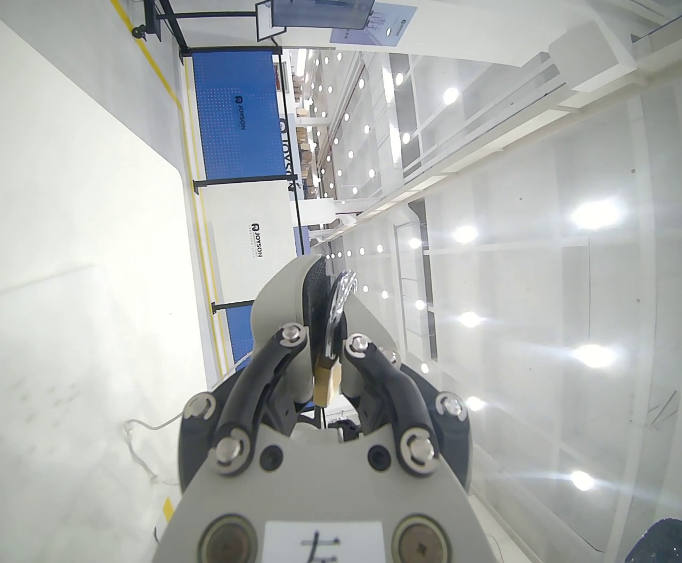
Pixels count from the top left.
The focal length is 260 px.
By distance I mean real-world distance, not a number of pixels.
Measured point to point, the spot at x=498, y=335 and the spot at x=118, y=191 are 23 feet apart.
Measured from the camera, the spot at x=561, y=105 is 11 feet away.
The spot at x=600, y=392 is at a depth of 14 feet.
